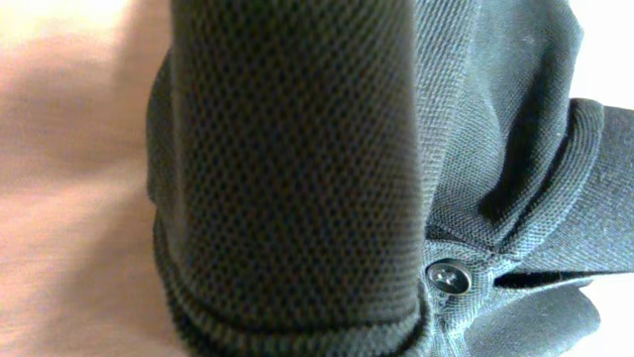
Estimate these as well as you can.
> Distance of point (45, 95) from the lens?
9.4 cm
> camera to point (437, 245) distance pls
13.1 cm
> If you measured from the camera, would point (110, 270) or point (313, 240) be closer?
Point (313, 240)
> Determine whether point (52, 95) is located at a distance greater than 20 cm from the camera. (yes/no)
No
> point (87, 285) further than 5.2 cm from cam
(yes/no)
Yes
